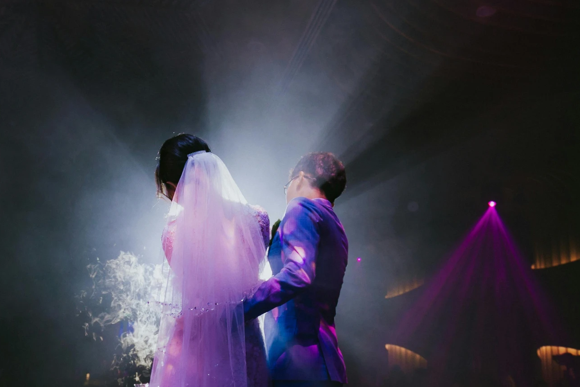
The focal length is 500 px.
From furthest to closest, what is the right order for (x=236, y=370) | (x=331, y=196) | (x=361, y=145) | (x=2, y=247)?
1. (x=2, y=247)
2. (x=361, y=145)
3. (x=331, y=196)
4. (x=236, y=370)

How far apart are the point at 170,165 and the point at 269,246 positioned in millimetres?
536

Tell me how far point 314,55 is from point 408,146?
1.82 m

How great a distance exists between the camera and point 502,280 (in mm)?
9362

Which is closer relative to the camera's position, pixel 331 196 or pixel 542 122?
pixel 331 196

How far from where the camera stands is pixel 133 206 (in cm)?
693

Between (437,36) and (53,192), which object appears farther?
(53,192)

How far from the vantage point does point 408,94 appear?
15.8 feet

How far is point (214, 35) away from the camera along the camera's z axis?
4.64 metres

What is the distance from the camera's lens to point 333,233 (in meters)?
2.02

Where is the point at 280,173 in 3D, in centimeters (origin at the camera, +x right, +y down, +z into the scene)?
(-14, -21, 582)

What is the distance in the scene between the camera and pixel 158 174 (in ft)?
6.92

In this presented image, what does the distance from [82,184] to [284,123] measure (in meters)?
3.46

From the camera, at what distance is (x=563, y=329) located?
331 inches

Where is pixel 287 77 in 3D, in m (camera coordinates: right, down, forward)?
(-0.05, -1.13, 5.10)

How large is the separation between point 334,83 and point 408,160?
2133mm

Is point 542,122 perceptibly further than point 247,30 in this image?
Yes

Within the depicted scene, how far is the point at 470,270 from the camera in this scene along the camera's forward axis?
9714mm

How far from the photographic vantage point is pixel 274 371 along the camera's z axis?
1.75 metres

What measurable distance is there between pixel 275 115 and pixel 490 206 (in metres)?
5.03

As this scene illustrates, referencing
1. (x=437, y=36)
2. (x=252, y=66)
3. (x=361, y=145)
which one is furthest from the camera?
(x=361, y=145)

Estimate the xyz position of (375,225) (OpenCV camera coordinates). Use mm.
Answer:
(1541, 626, 9768)

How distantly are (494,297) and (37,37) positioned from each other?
8430 mm
